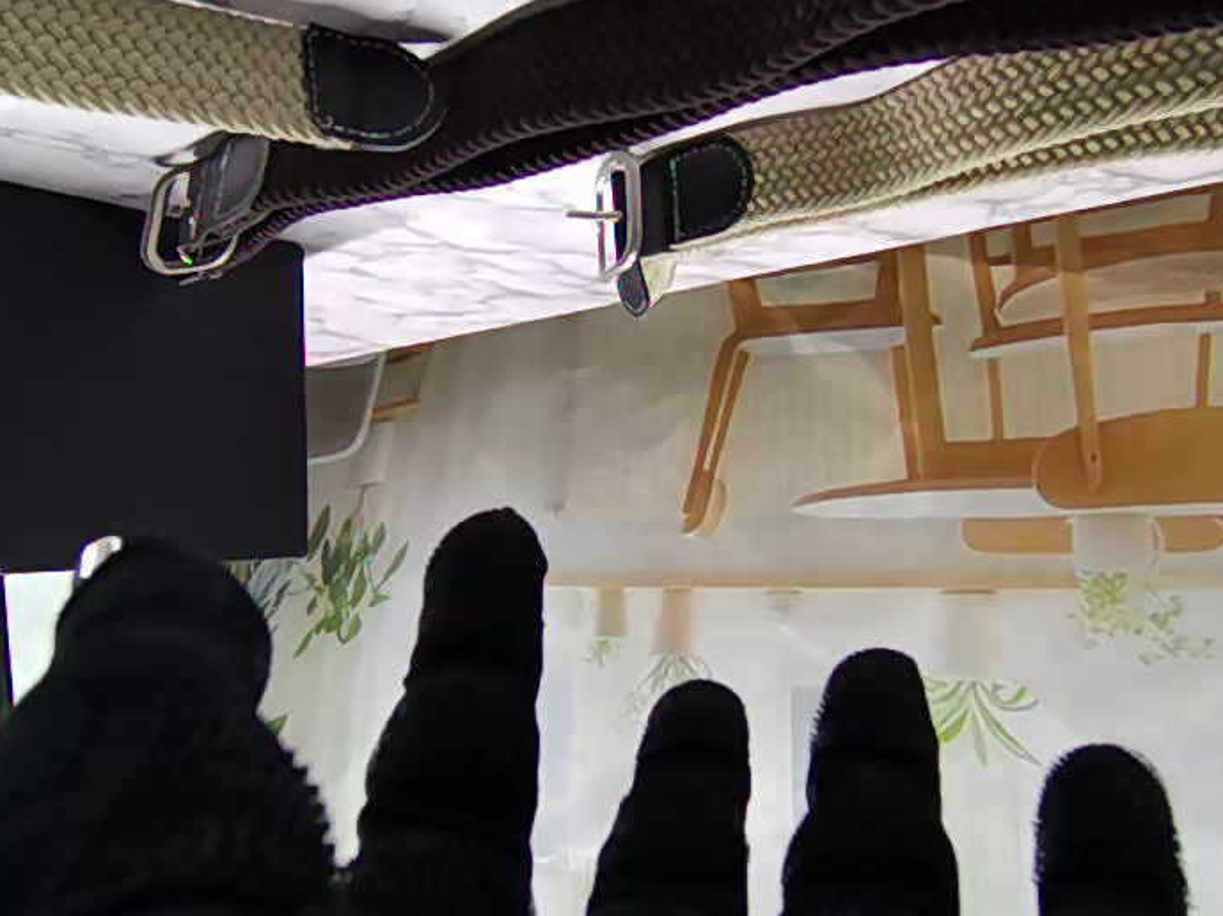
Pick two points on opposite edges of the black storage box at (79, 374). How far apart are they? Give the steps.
Actual span ≈ 13.3 cm
Edges: (75, 200), (83, 544)
Span in the image = sqrt((83 - 75)^2 + (544 - 200)^2) = 344 px
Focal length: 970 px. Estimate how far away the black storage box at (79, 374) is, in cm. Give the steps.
Distance = focal length * actual span / span in the image = 970 * 13.3 / 344 = 37.5 cm
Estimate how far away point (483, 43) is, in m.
0.25
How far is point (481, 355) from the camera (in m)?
0.87
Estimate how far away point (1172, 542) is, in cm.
56.6
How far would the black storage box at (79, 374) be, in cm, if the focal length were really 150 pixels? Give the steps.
Distance = focal length * actual span / span in the image = 150 * 13.3 / 344 = 5.8 cm
